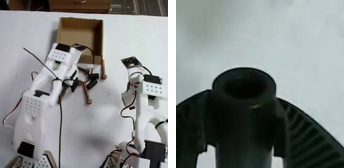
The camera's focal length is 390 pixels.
[INFO] the point at column 247, row 26/the upright black sleeve at column 244, row 139 closer to camera: The upright black sleeve at column 244, row 139.
[INFO] d(the upright black sleeve at column 244, row 139, the point at column 201, row 114): 16 mm.
[INFO] Euclidean distance the point at column 271, row 44 to the point at column 308, row 50: 15 mm.
[INFO] the point at column 201, row 114 depth (from camera): 122 mm.
[INFO] additional distance the point at column 308, row 50 beyond the point at column 323, row 133: 46 mm.
[INFO] foreground pick, the point at column 207, row 13 vs the point at column 267, row 108: The point at column 267, row 108.
